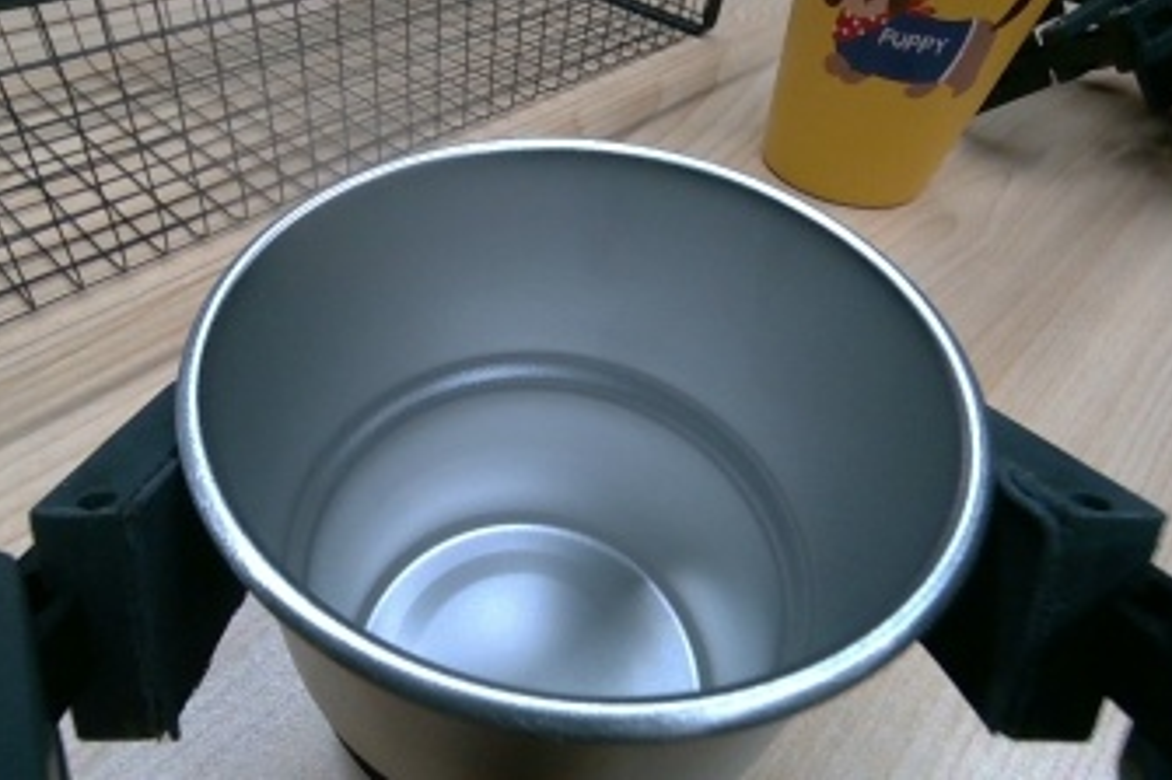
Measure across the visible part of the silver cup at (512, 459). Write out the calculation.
Actual size ≈ 6.4 cm
Edges: (187, 459), (988, 459)
Size in pixels = 988 - 187 = 801 px
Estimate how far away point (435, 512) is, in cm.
12.4
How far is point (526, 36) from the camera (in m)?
0.355
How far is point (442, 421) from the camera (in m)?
0.114
